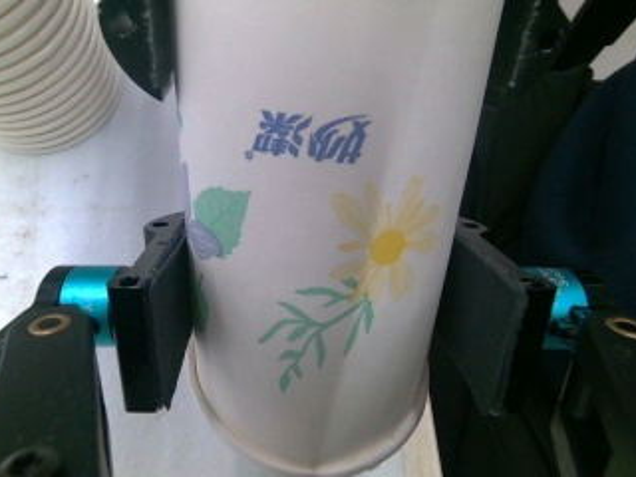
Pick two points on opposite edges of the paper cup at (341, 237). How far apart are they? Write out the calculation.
Real size: about 4.3 cm
Endpoints: (189, 237), (452, 237)
Size in pixels = 452 - 189 = 263 px
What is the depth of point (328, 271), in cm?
6.2
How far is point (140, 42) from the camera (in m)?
0.060
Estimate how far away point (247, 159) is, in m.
0.058
